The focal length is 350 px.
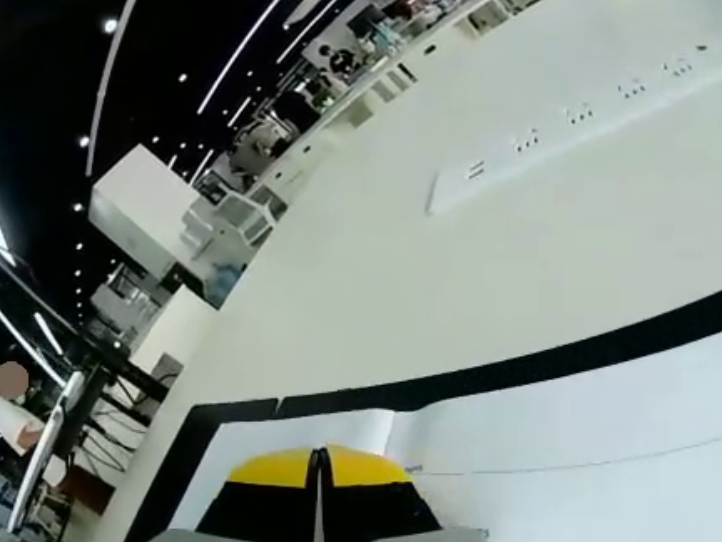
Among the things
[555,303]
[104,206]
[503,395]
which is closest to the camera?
[503,395]

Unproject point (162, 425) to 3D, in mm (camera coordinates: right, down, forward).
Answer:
(-242, 192, 357)

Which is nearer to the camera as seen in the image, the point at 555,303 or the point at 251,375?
the point at 555,303

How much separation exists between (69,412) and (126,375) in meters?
0.176

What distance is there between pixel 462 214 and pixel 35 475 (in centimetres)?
54.9

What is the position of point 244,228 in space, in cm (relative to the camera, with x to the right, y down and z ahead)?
(-106.5, -40.6, 313.2)

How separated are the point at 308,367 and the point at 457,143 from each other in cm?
21.8

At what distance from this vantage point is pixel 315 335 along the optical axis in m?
0.233

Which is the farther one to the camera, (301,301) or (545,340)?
(301,301)

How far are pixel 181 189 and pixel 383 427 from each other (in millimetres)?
4712

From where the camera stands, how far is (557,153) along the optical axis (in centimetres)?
16.7

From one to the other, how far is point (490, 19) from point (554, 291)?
424.0cm

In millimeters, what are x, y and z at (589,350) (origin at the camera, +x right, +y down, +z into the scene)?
(70, 22, 89)

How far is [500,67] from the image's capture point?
0.346m

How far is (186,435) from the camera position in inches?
10.83

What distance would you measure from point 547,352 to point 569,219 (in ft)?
0.209

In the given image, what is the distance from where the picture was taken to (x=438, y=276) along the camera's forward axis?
17.7 centimetres

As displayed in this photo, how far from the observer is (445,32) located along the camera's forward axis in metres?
1.638

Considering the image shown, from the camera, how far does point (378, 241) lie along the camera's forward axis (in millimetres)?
264

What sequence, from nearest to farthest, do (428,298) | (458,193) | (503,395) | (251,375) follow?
(503,395)
(428,298)
(458,193)
(251,375)

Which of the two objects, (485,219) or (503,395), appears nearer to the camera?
(503,395)

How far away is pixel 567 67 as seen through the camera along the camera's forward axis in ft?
0.725

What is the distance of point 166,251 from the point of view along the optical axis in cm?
369.7
